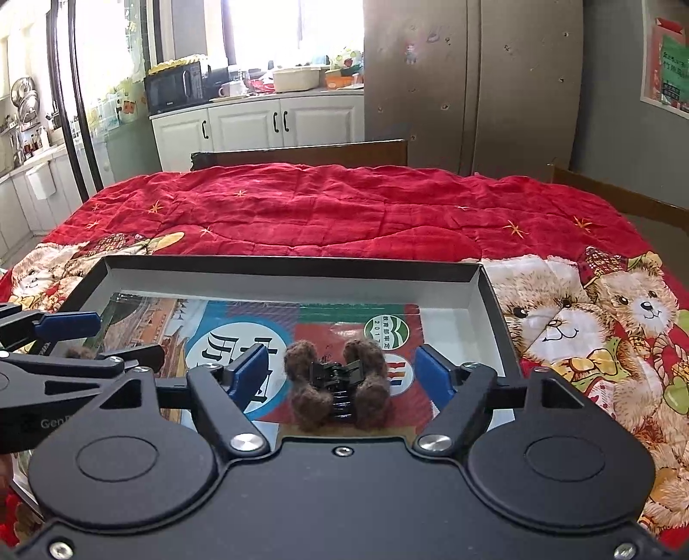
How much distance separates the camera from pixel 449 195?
39.1cm

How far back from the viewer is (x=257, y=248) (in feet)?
0.999

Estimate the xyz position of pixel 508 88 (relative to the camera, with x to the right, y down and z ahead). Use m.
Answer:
(0.639, -0.699, 0.966)

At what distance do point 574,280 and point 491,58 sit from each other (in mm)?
1105

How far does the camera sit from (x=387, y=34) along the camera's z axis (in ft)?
3.078

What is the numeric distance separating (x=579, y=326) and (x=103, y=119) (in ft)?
7.327

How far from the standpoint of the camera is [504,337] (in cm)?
16.0

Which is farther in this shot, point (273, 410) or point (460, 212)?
point (460, 212)

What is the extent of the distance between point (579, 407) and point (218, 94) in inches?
80.72

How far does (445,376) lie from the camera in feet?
0.322

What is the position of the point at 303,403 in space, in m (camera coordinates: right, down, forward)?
(-0.018, 0.062, 0.140)

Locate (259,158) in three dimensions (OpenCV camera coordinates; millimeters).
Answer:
(-173, -235, 625)

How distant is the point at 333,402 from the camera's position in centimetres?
14.3

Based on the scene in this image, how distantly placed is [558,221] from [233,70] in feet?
6.644

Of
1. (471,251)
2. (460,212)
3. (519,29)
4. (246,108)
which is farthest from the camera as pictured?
(246,108)

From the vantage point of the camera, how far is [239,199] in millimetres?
387

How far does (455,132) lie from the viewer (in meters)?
1.116

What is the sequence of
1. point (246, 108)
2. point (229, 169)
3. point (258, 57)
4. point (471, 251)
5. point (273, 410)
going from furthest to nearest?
point (258, 57)
point (246, 108)
point (229, 169)
point (471, 251)
point (273, 410)

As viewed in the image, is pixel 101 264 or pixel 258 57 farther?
pixel 258 57

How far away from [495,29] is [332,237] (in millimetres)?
1167

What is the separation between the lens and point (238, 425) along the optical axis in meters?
0.061

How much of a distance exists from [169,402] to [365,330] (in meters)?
0.145

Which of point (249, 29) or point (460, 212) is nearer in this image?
point (460, 212)
